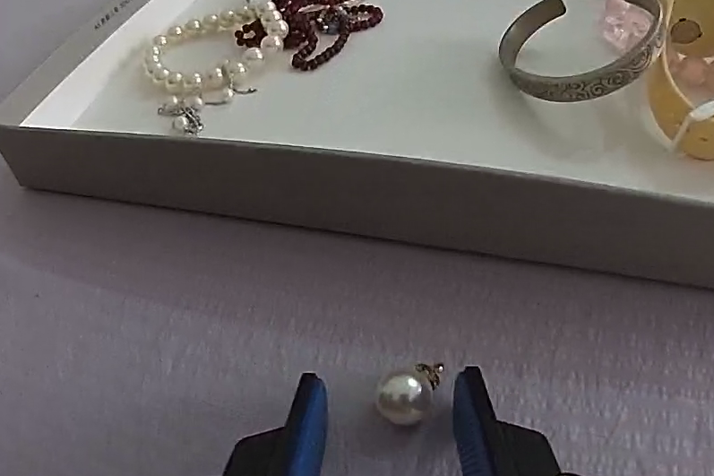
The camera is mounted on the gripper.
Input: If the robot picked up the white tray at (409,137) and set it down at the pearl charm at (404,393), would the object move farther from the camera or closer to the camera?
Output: closer
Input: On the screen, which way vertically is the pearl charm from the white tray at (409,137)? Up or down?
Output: down
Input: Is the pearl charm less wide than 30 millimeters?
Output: Yes
